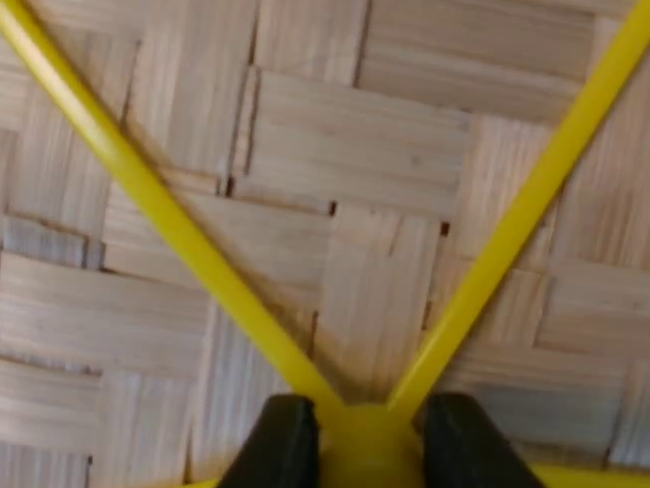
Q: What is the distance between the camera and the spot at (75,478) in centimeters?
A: 13.7
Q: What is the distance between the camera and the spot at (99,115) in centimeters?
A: 11.8
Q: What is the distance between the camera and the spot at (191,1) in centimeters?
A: 11.5
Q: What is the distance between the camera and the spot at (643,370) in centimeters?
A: 12.9
